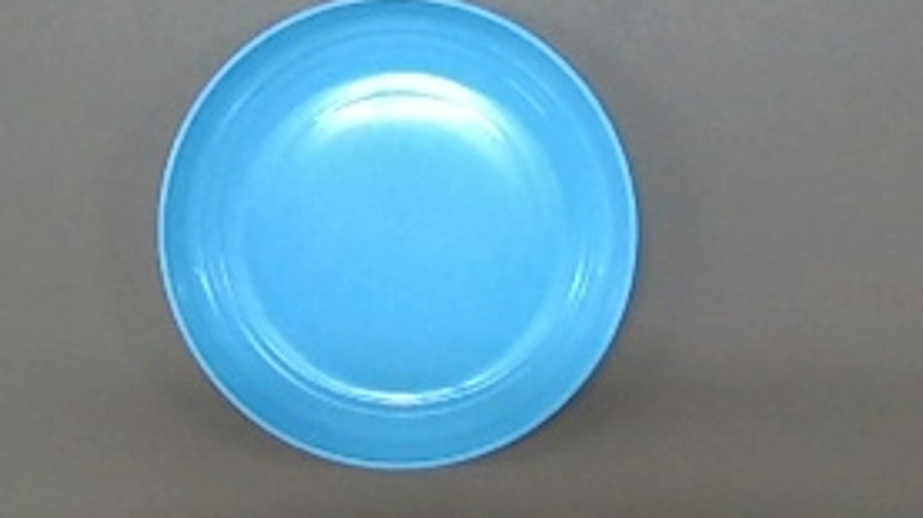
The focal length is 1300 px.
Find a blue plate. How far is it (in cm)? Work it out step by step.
Location: (396, 232)
Edge pixels: (158, 232), (640, 232)
Size in the image = 640 - 158 = 482 px
Real size ≈ 19.8 cm
Distance from the camera = focal length * real size / size in the image = 1300 * 19.8 / 482 = 53.4 cm
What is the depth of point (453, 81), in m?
0.546
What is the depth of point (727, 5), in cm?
54.7
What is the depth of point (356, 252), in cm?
55.2
